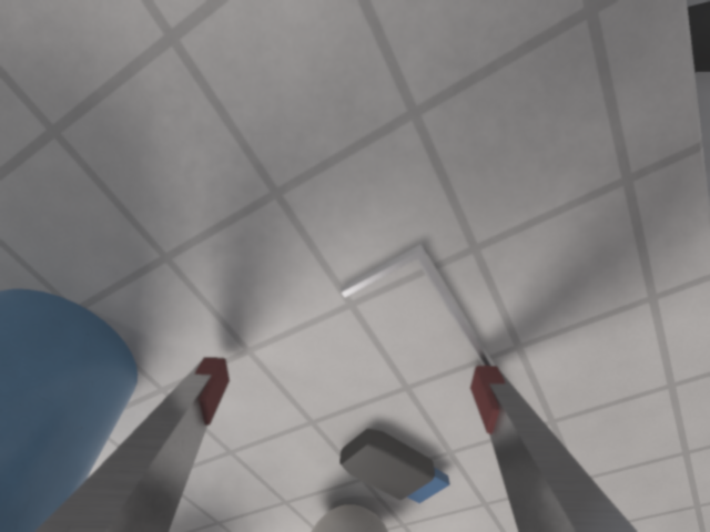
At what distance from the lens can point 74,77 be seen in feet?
0.272

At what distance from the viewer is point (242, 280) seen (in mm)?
107

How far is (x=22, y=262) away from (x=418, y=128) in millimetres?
124

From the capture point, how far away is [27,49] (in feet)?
0.264

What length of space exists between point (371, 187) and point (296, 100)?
28mm

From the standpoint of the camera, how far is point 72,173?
9.4 cm

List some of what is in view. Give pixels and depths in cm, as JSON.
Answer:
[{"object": "plug", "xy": [392, 467], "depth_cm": 13.3}, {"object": "hex key", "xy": [437, 285], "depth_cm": 10.2}]

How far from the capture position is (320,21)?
76 millimetres

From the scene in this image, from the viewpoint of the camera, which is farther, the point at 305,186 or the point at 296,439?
the point at 296,439

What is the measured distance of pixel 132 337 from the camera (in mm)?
119

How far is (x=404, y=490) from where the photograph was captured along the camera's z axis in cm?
14.0

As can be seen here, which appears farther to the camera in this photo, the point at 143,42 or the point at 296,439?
the point at 296,439

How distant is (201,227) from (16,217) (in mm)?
54

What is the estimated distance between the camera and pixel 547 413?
129mm

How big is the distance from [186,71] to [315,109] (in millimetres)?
31

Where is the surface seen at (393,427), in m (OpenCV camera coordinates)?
(0.015, 0.063, 0.136)

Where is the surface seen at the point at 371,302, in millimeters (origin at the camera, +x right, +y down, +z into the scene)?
(5, 11, 109)
